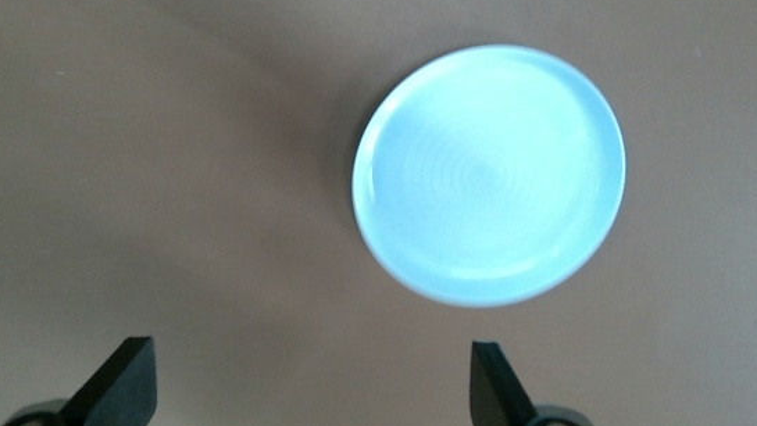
> Please report the left/right offset of the pale blue plate at [491, 163] from the gripper. (in centimetres)
10.9 cm right
> tcp to the pale blue plate at [491, 163] along the approach axis, how far
(in centimetres)
21.5 cm
> How far is the pale blue plate at [491, 163] from the tool's pointing line, up or down, in the wrist camera image (centimetres)?
3.2 cm up
